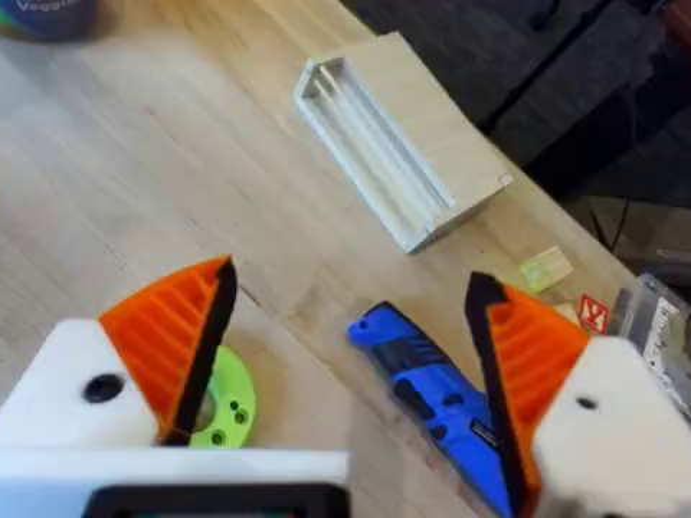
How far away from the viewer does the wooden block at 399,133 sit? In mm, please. 455mm
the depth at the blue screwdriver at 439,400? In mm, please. 382mm
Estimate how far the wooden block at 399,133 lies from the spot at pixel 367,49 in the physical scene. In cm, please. 9.1cm
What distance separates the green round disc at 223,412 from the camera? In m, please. 0.347m
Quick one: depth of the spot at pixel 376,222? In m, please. 0.470m
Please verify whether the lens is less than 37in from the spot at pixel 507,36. no
